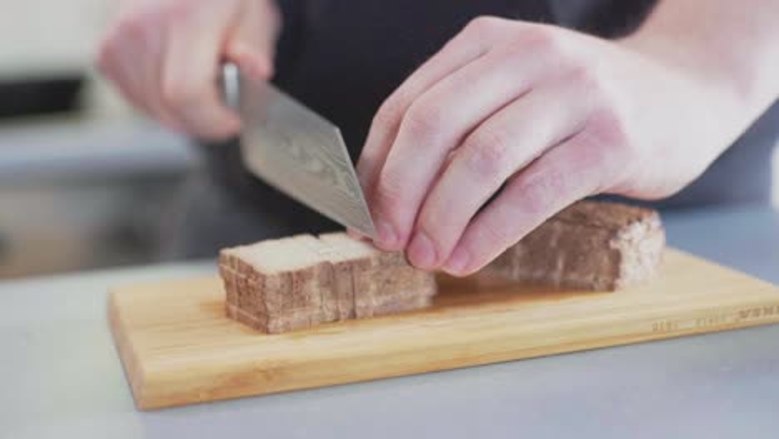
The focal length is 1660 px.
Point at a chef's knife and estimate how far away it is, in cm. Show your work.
Position in the image: (297, 152)
Edges: (225, 67), (375, 235)
Apparent span = sqrt((375 - 225)^2 + (235 - 67)^2) = 225 px
Actual span: about 10.3 cm
Distance from the camera = focal length * actual span / apparent span = 1660 * 10.3 / 225 = 76.0 cm
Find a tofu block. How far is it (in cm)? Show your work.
Position in the image: (318, 281)
Edges: (223, 281), (435, 281)
Apparent span = 435 - 223 = 212 px
Actual span: about 8.4 cm
Distance from the camera = focal length * actual span / apparent span = 1660 * 8.4 / 212 = 65.8 cm
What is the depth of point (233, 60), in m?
0.883
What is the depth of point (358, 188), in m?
0.659
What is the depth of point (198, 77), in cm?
87.3
